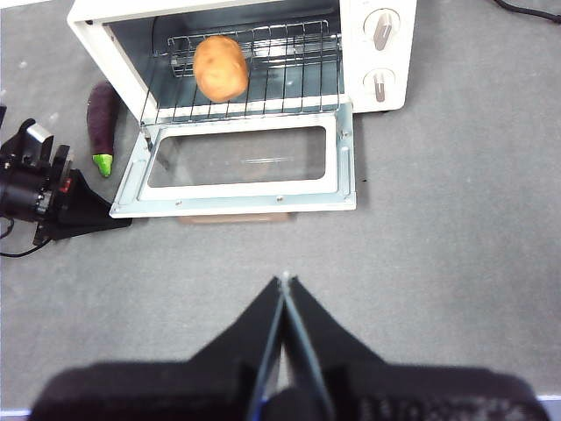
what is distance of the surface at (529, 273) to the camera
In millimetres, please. About 414 millimetres from the camera.
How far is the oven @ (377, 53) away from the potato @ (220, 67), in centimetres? Straight line: 17.5 centimetres.
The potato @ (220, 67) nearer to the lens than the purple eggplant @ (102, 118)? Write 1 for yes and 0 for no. 1
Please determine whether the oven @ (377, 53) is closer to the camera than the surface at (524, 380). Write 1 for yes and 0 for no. 0
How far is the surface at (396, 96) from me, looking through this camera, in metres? About 0.491 metres.
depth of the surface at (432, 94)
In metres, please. It's 0.549 metres away.
